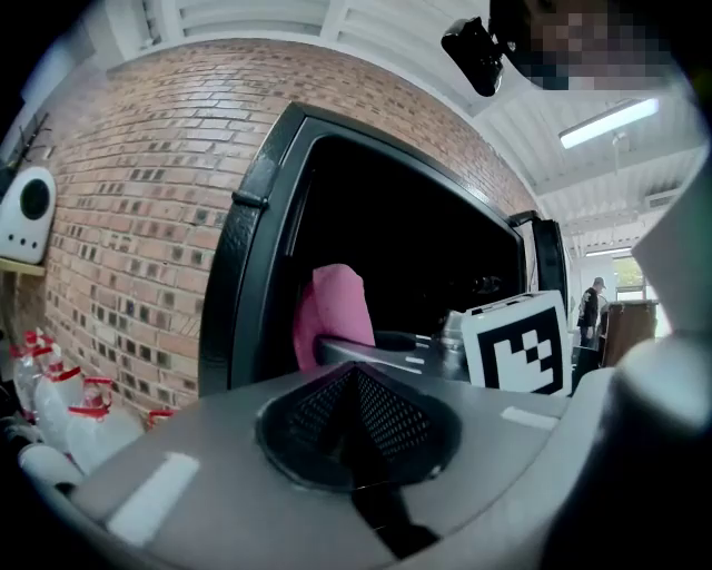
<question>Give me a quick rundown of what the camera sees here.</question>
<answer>A fisheye view over a grey surface with a dark, perforated recess in it, facing a big black-framed dark panel or opening against a brick wall. There's a pink object and a white block with a black-and-white marker near the panel, plus clear bottles with red tops on the left. In the background on the right, a person in a cap stands under a white ceiling with strip lights.</answer>
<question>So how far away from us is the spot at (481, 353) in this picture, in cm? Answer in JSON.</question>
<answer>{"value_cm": 6.8}</answer>
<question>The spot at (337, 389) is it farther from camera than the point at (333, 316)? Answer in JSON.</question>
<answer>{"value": false}</answer>
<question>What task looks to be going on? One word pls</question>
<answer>Unclear</answer>
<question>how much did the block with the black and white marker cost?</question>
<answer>Can't tell from a photo.</answer>
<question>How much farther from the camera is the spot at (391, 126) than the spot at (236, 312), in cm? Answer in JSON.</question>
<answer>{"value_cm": 52.4}</answer>
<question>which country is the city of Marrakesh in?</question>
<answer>Morocco</answer>
